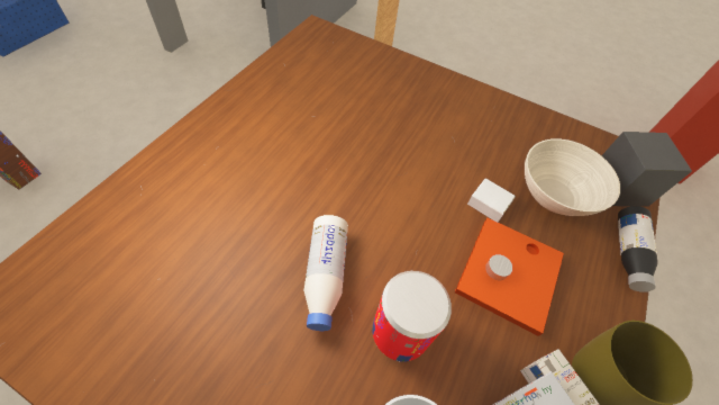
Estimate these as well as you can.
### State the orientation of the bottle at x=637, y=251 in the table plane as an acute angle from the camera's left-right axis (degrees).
~72 degrees.

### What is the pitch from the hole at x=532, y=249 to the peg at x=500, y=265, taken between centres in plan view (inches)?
~2.8 inches.

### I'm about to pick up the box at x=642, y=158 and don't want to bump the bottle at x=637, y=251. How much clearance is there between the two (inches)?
~0.9 inches.

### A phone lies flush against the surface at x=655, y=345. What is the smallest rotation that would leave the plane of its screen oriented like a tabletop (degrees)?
~88 degrees.

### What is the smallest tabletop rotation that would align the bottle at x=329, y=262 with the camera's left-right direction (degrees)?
~87 degrees.

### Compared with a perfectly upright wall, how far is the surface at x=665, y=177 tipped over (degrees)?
~0 degrees.

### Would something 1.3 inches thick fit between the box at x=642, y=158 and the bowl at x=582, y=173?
No.

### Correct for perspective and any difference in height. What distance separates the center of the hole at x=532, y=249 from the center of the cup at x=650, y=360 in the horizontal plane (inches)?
~7.0 inches.

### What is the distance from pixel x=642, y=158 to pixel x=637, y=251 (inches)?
~5.5 inches.

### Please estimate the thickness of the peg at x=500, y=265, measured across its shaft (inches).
~1.3 inches.

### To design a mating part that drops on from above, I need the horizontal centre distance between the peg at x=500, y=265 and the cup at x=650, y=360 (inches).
~6.8 inches.

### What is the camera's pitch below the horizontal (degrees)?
~55 degrees.

